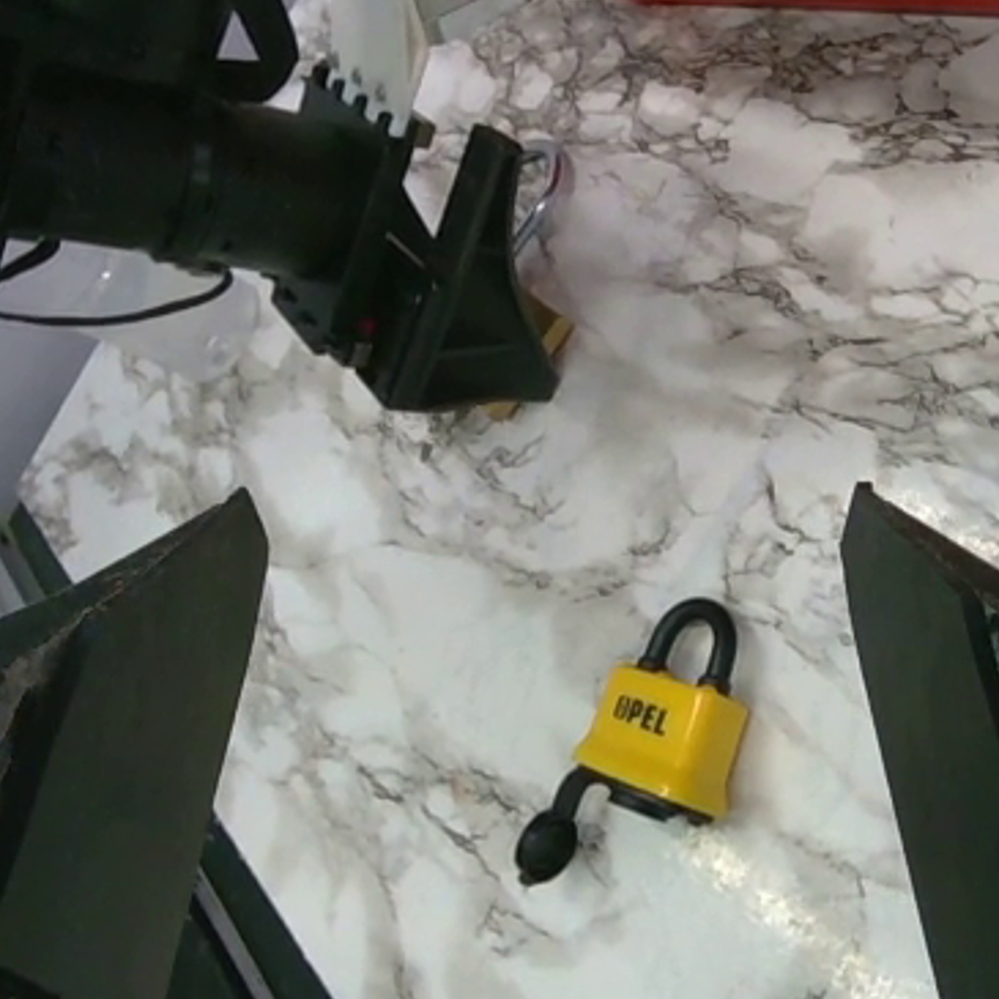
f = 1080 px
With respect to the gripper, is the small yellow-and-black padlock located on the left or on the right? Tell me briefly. Confirmed: right.
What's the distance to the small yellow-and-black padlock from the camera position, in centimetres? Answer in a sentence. The small yellow-and-black padlock sits about 31.7cm away.
